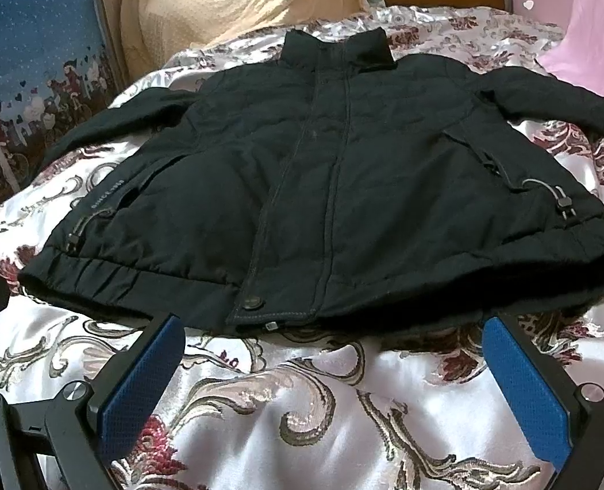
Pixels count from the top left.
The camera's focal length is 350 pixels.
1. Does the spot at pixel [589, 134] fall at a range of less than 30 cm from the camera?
No.
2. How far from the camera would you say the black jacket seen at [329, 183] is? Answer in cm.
31.9 cm.
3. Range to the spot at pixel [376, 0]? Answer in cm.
Somewhere near 143.4 cm.
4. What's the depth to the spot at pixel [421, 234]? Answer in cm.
Close to 24.8 cm.
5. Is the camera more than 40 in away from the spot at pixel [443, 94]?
No.
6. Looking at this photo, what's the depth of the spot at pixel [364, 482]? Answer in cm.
Depth: 10.7 cm.
